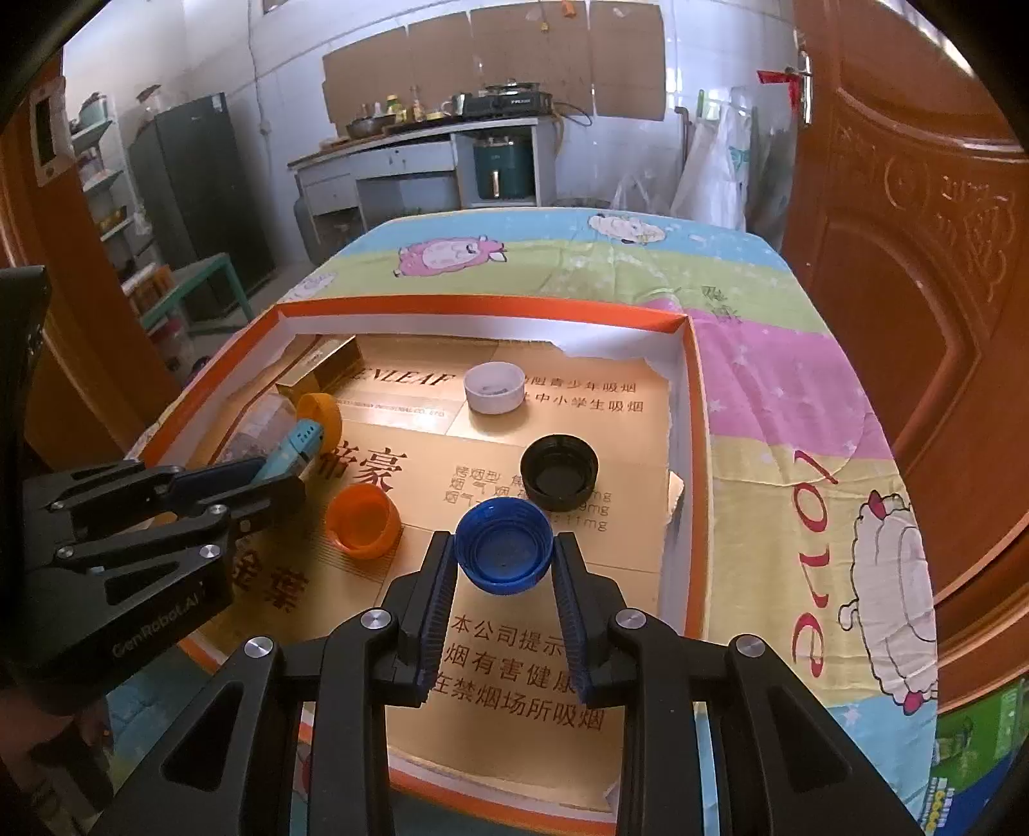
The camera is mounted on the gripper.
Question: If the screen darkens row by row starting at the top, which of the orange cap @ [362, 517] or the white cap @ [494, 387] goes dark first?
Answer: the white cap

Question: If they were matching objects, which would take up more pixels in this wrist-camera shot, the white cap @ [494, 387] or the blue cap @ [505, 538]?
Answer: the blue cap

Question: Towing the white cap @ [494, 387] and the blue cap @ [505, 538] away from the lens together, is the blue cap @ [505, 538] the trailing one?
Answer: yes

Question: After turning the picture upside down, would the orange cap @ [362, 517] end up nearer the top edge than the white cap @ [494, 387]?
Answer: yes

